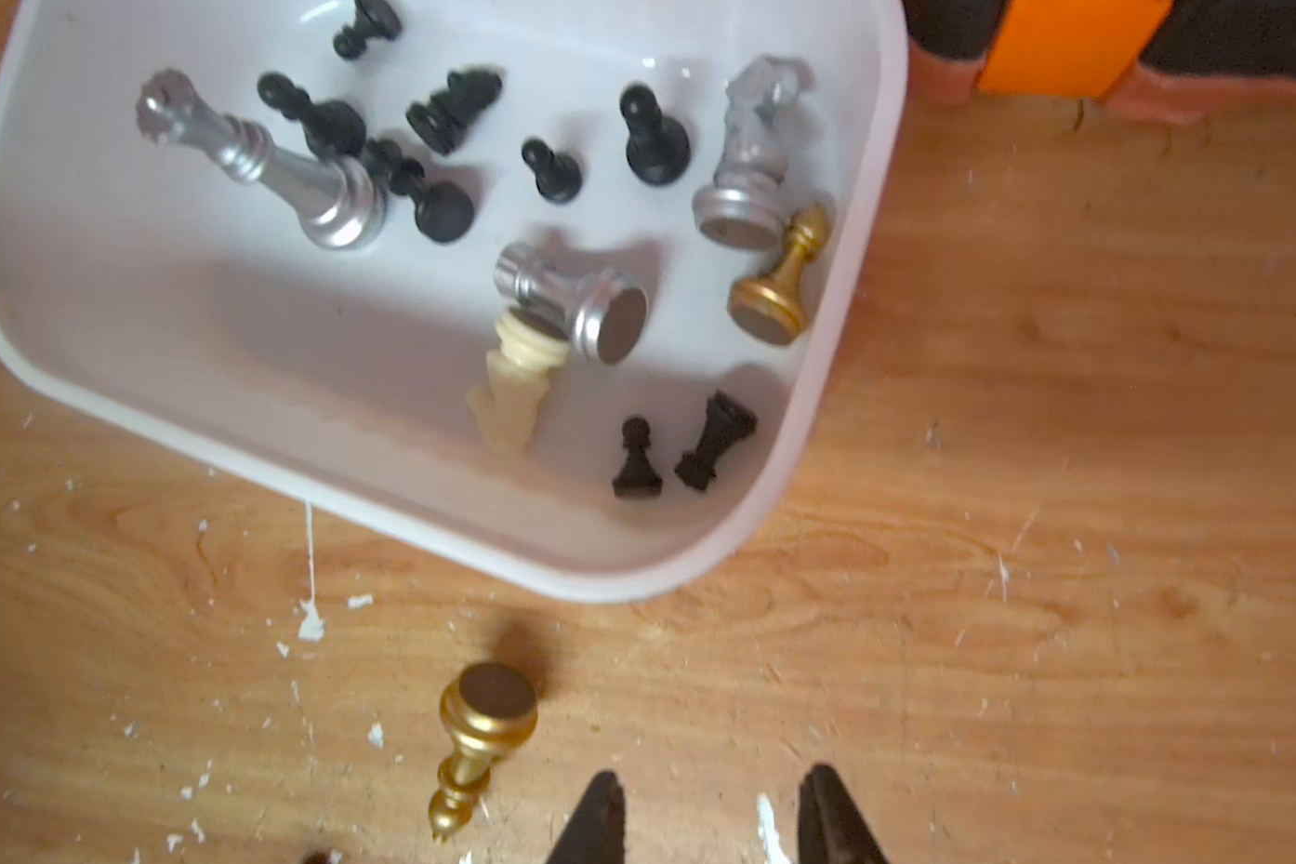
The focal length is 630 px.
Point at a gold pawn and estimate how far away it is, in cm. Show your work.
Position in the image: (784, 275)
Endpoints: (748, 332), (828, 237)
Apparent size = sqrt((828 - 748)**2 + (332 - 237)**2) = 124 px
Actual size ~ 3.7 cm
Depth = focal length * actual size / apparent size = 630 * 3.7 / 124 = 18.8 cm
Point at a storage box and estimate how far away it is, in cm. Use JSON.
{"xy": [229, 356], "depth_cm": 23.5}
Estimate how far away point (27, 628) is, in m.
0.247
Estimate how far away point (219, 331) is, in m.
0.238
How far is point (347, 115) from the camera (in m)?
0.225
